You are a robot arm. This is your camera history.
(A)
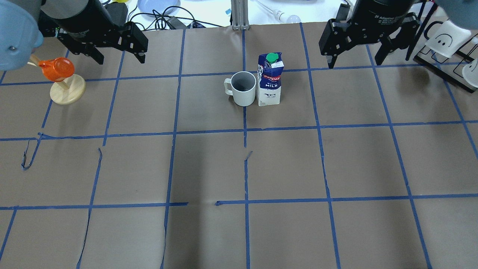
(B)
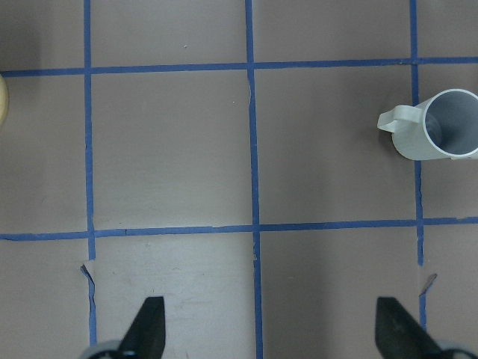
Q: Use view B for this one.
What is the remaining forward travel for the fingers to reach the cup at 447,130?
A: 340 mm
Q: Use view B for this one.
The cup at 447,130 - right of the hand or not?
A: yes
